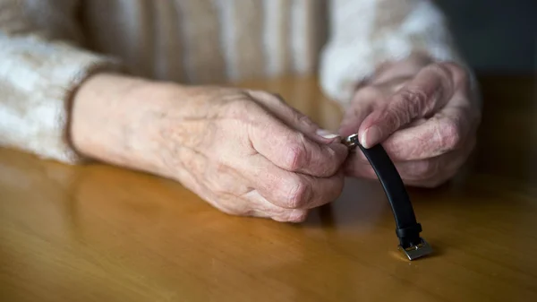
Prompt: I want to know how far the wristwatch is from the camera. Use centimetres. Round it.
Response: 50 cm

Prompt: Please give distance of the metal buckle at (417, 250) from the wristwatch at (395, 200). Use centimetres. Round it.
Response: 3 cm

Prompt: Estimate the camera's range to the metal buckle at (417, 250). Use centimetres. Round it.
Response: 50 cm

